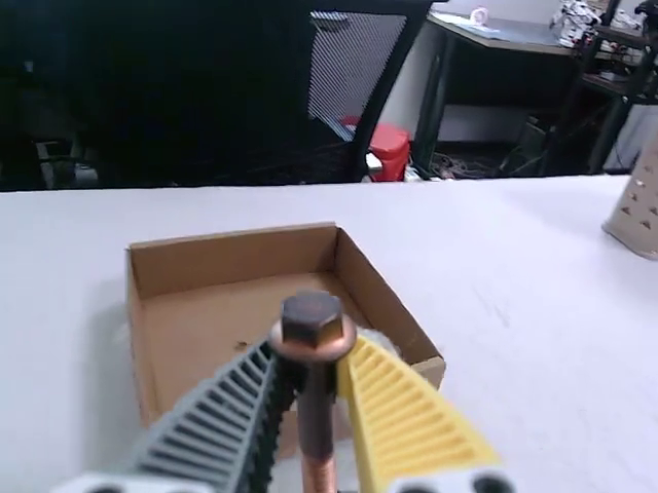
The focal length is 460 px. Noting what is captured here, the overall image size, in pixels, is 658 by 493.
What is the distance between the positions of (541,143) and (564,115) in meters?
0.238

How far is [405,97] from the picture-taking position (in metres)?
2.214

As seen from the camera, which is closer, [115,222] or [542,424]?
[542,424]

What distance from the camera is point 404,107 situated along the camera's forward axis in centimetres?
224.0

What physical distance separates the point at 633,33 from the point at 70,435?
187.9 cm

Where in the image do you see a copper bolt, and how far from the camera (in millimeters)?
(312,326), 105 millimeters

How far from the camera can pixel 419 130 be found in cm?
225.6

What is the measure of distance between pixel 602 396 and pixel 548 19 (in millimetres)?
2260

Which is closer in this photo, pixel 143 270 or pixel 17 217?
pixel 143 270

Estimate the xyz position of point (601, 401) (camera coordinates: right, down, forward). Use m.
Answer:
(0.181, 0.102, 0.310)

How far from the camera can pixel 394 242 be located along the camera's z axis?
0.447 metres

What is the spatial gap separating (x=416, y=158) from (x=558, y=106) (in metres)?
0.717

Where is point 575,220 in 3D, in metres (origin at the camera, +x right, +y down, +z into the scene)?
(0.288, -0.032, 0.547)

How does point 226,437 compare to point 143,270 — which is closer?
point 226,437

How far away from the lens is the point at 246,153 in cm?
73.8

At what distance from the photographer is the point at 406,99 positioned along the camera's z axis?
7.291 ft

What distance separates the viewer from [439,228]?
0.483m

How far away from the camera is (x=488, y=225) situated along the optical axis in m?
0.504
